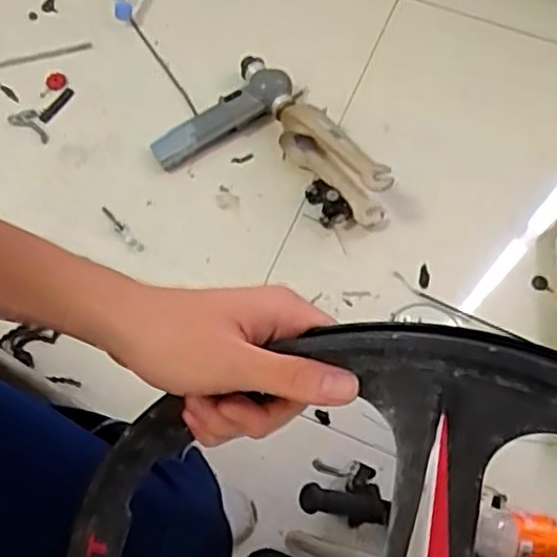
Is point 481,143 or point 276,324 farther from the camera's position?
point 481,143

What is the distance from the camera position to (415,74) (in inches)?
49.26

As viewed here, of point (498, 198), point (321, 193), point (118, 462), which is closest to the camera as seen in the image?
point (118, 462)

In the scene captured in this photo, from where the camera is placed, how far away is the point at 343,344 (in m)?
0.307

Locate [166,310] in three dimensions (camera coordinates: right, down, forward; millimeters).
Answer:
(-53, 15, 320)

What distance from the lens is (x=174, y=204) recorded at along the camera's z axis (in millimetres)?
1137

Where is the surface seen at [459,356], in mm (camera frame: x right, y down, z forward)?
(76, 33, 289)

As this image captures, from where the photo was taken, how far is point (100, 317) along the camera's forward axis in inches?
12.68

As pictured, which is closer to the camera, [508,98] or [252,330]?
[252,330]

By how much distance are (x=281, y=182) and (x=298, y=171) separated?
3.4 centimetres

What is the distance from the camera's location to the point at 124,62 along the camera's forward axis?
3.953 feet

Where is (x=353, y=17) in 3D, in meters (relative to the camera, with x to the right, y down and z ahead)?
(0.138, -0.484, 1.280)

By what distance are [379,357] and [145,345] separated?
108 mm

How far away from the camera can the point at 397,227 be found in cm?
113.7

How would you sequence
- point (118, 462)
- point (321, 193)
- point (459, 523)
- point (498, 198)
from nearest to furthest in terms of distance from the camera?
point (459, 523)
point (118, 462)
point (321, 193)
point (498, 198)

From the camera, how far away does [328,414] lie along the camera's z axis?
38.52 inches

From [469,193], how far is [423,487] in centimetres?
95.3

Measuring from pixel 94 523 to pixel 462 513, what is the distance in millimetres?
214

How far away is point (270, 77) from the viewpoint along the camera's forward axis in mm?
1130

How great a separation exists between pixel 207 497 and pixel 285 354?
0.219 m

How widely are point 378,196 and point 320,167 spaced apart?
106mm

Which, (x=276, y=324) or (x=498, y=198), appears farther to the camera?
(x=498, y=198)

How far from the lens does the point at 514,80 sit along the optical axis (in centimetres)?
124.5
